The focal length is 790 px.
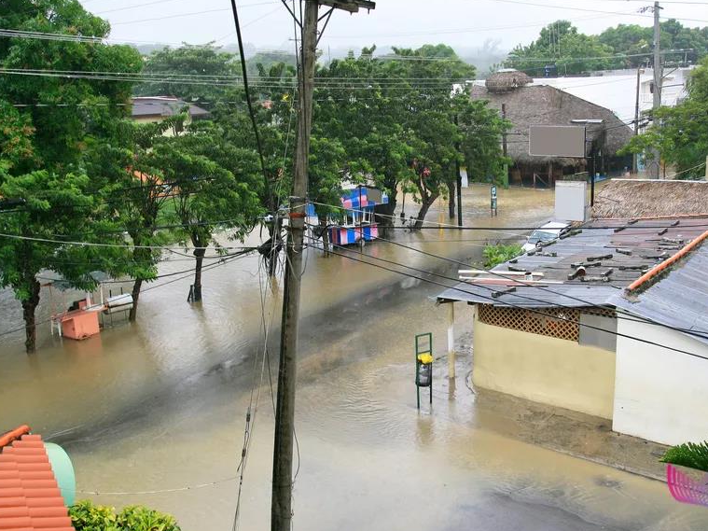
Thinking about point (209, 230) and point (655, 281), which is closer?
point (655, 281)

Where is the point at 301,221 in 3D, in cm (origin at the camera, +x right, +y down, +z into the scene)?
(-52, -43, 786)

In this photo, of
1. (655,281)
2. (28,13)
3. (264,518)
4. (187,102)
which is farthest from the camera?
(187,102)

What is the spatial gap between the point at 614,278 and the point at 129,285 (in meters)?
14.3

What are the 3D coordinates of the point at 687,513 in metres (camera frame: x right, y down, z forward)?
(4.53, 3.36, 10.57)

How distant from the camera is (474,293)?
14.1 meters

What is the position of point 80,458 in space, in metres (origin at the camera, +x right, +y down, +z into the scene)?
(-4.44, 3.14, 13.01)

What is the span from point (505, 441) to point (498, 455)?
453mm

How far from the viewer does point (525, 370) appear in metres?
14.2

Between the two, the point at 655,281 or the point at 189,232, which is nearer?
the point at 655,281

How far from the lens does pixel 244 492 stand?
38.7 ft

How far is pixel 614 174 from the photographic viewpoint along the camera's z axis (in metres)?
39.2

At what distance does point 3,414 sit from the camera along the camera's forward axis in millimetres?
14773

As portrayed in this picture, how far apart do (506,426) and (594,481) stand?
2.16m

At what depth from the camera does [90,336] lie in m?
18.9

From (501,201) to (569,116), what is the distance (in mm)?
6012

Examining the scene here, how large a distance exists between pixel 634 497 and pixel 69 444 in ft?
29.9

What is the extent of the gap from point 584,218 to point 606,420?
39.1ft

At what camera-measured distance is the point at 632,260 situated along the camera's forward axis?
15456mm

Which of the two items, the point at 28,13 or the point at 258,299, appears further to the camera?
the point at 258,299

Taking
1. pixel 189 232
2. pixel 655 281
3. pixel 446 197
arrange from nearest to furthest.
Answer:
pixel 655 281
pixel 189 232
pixel 446 197

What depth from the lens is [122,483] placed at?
12.2m

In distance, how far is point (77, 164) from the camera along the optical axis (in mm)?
16257
